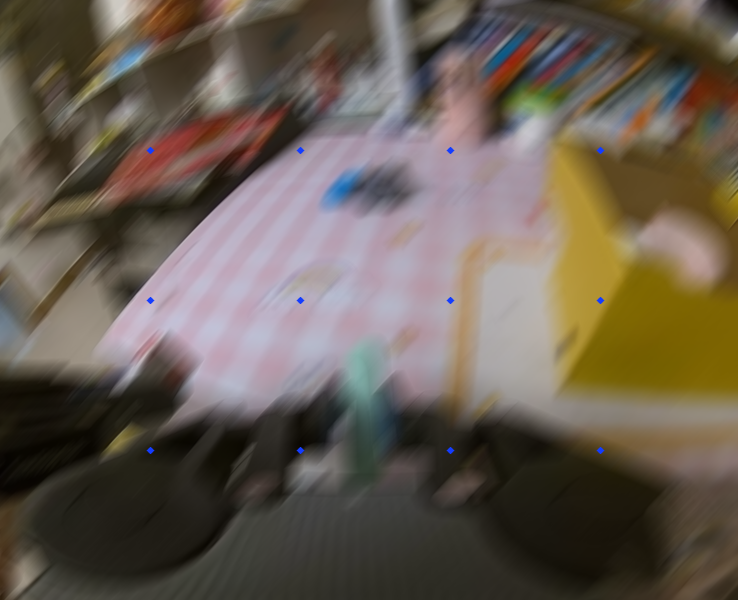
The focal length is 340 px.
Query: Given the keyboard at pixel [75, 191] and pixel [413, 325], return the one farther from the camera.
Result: keyboard at pixel [75, 191]
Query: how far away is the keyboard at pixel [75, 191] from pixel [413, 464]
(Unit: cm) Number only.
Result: 116.7
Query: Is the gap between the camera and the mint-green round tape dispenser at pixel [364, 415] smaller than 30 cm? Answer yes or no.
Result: yes
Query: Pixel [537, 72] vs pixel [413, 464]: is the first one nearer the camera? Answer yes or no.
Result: no
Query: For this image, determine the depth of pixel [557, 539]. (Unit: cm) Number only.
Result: 3.9
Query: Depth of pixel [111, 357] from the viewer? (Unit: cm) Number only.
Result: 32.7
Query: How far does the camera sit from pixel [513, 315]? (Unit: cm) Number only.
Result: 27.8
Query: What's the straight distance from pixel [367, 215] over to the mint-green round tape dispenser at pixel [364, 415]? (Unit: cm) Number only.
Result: 32.8
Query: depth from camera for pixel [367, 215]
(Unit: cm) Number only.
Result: 41.1
